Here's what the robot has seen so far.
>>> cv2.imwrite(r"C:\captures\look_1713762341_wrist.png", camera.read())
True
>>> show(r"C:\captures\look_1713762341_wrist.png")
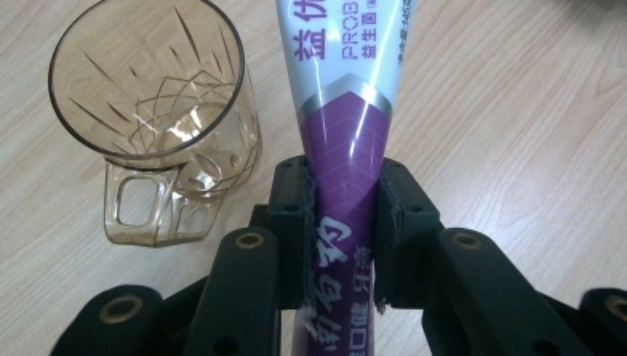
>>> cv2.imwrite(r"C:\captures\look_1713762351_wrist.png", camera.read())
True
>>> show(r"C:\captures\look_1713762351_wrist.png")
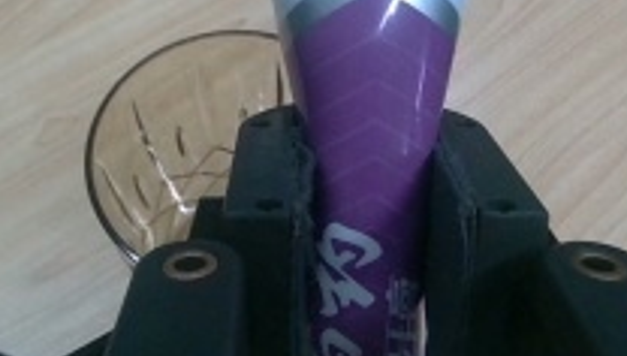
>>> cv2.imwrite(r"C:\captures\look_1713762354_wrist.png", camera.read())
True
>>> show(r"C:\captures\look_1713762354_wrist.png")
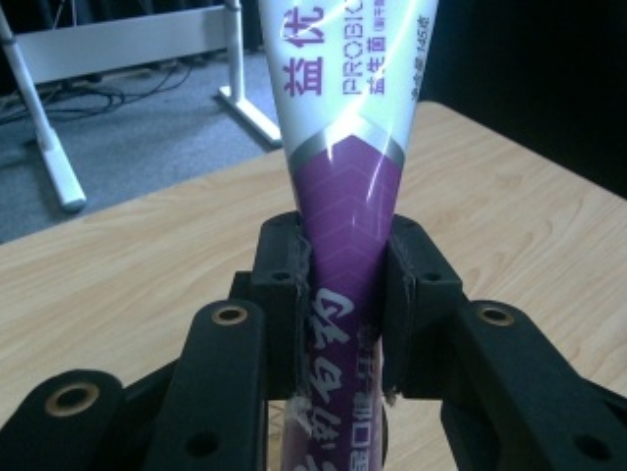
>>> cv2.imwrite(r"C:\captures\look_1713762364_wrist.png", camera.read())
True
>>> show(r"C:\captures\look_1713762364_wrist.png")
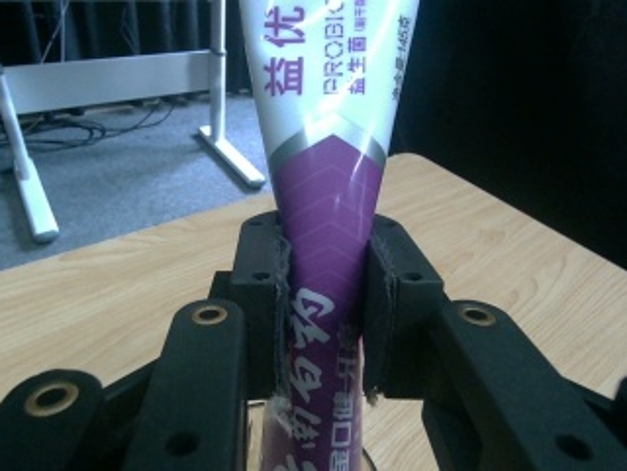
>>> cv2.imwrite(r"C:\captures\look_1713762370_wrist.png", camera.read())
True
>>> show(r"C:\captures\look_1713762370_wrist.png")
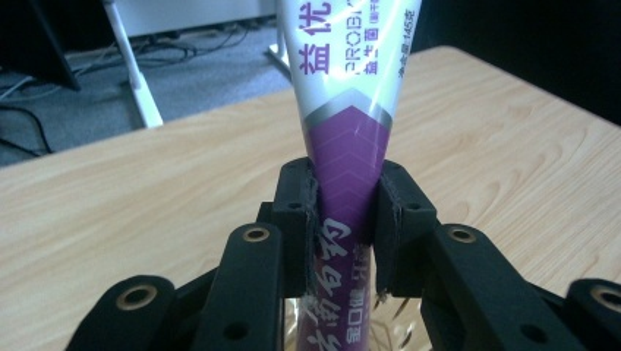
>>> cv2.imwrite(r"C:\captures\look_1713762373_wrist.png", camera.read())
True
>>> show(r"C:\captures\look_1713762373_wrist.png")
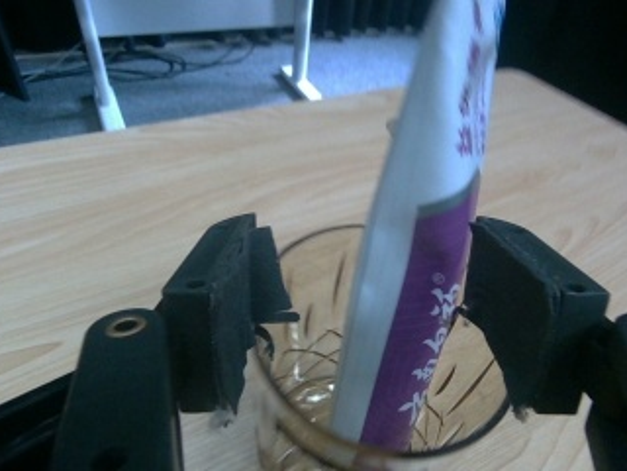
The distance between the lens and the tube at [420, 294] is 105 millimetres.
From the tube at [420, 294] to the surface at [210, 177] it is 248 millimetres.
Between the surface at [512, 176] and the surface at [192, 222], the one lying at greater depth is the surface at [512, 176].
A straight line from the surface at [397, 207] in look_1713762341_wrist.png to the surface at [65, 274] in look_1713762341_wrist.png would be 221 millimetres long.
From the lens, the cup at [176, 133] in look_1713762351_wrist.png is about 219 millimetres away.
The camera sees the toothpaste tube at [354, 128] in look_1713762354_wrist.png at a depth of 84 millimetres.
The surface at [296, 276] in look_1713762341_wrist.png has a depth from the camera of 81 millimetres.
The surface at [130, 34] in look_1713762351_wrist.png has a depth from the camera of 309 millimetres.
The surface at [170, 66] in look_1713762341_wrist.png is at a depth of 194 millimetres.
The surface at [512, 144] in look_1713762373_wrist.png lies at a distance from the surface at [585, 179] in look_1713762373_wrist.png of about 71 millimetres.
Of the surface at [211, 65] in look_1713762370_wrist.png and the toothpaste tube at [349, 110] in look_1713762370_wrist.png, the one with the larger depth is the surface at [211, 65] in look_1713762370_wrist.png.
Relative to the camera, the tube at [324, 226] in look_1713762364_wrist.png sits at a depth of 89 millimetres.
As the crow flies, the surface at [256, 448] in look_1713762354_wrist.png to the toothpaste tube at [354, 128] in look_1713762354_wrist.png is 59 millimetres.
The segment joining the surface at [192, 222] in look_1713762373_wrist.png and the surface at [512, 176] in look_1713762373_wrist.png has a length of 269 millimetres.
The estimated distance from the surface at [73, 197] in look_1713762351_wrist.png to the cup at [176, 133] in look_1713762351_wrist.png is 78 millimetres.
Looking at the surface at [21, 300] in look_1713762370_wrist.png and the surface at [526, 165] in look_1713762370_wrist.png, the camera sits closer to the surface at [21, 300] in look_1713762370_wrist.png.
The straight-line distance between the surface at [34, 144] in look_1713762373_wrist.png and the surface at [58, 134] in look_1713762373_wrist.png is 1256 millimetres.
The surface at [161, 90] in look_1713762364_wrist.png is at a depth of 1589 millimetres.
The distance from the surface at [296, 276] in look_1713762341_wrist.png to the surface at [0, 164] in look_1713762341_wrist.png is 252 millimetres.
